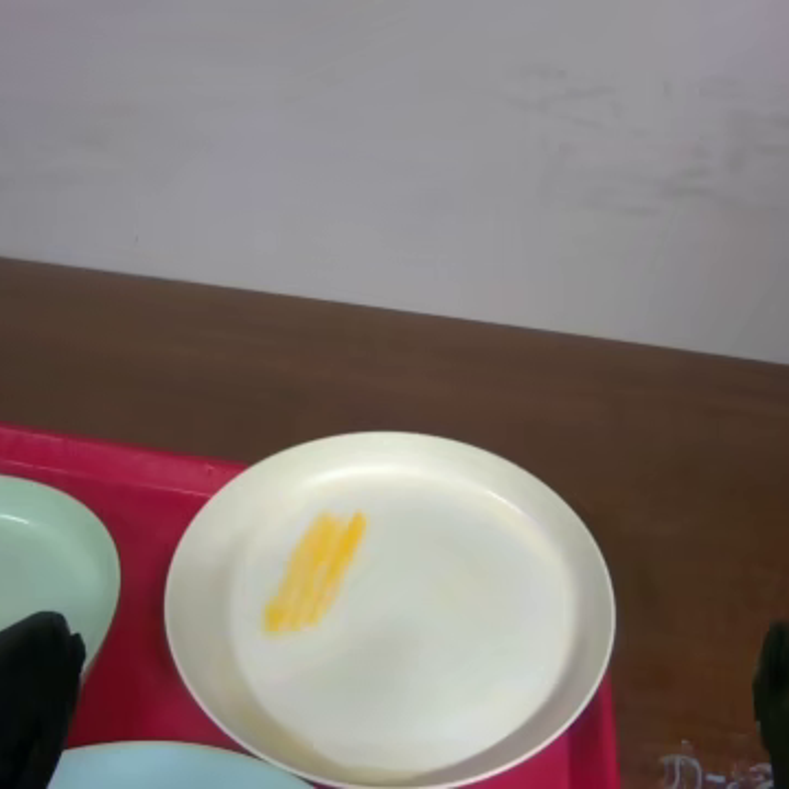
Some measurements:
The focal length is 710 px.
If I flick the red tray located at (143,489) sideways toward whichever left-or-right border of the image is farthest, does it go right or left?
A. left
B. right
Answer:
B
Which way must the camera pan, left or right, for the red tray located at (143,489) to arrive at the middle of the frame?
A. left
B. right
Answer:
A
